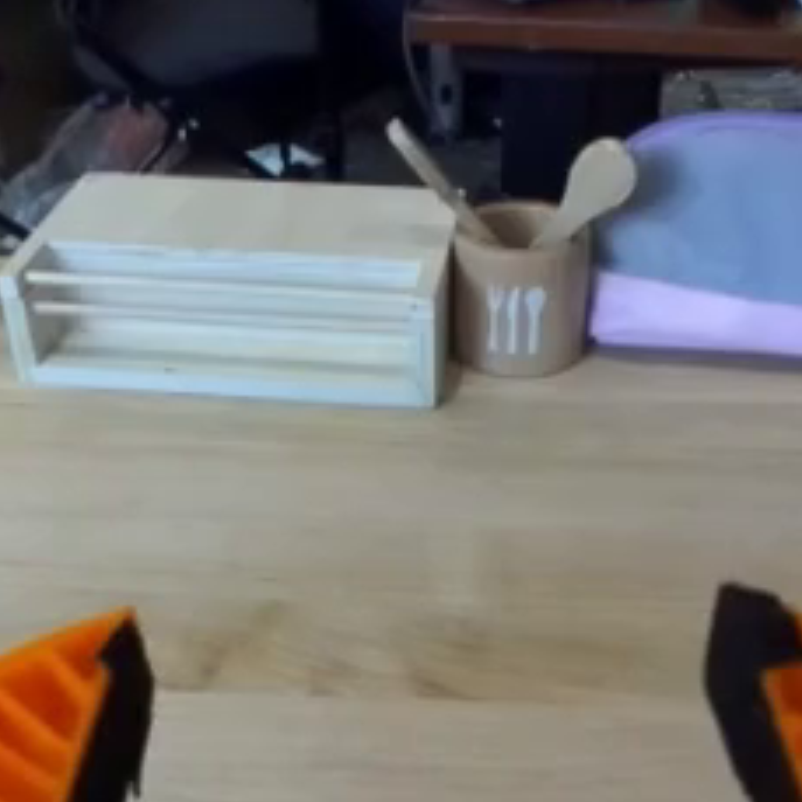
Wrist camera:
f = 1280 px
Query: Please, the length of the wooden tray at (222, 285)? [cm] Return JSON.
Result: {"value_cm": 19.0}
